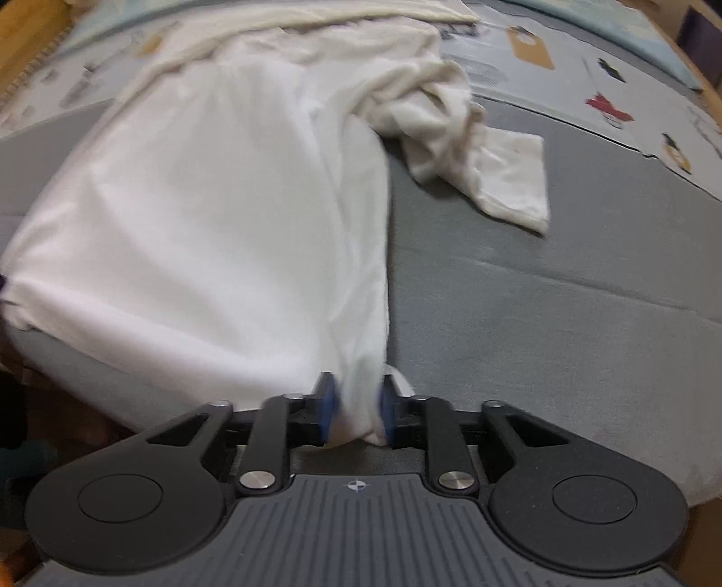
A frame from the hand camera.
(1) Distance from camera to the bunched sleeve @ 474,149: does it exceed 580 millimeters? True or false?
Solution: false
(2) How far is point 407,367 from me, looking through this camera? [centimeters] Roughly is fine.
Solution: 19 centimeters
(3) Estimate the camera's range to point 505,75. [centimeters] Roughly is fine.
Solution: 29 centimeters
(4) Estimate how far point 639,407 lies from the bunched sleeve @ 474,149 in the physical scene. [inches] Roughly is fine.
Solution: 9 inches
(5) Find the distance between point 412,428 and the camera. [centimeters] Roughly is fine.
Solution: 9 centimeters
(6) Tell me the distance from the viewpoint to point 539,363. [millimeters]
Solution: 186 millimeters
